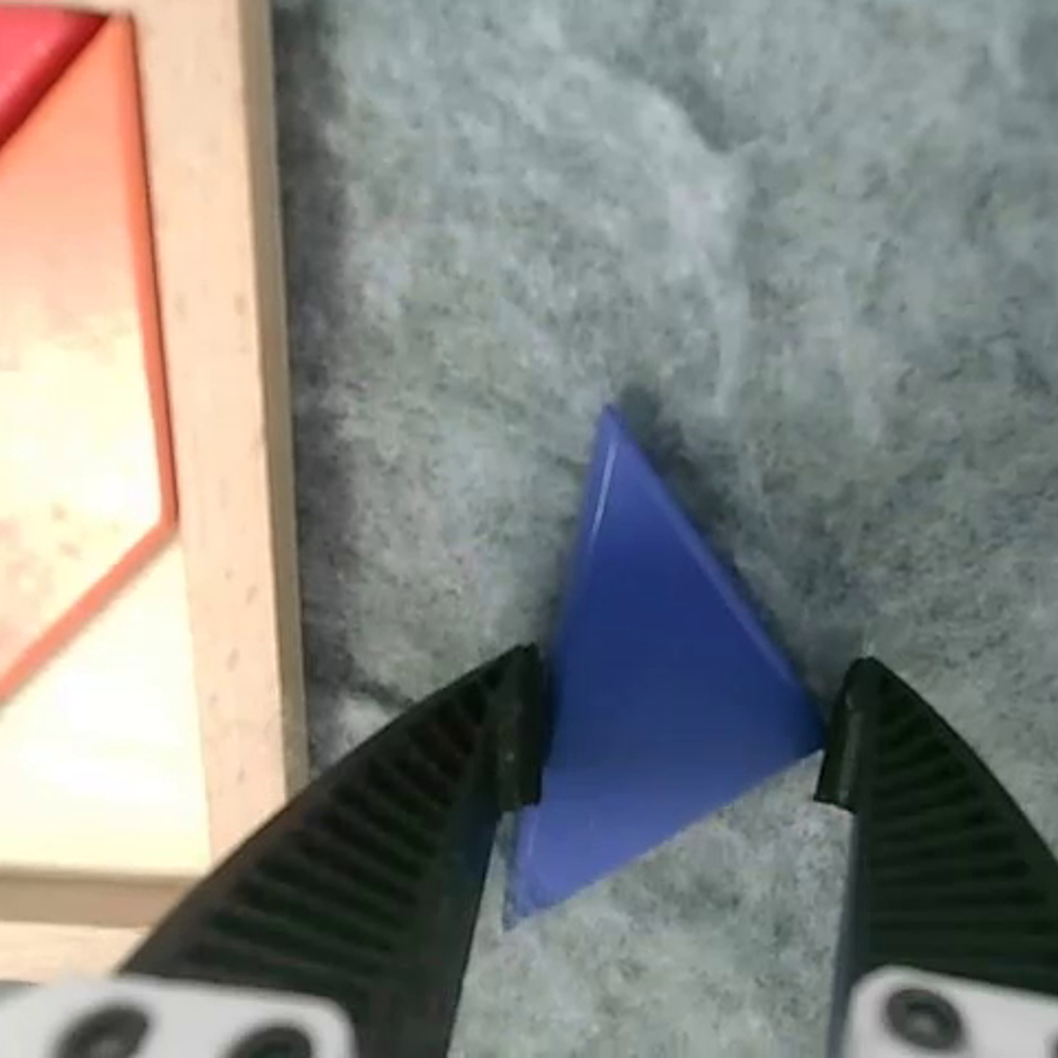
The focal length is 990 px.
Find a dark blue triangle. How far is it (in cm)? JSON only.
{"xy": [682, 706], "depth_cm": 11.5}
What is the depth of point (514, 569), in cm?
11.7
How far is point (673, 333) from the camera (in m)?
0.109
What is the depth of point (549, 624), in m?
0.118
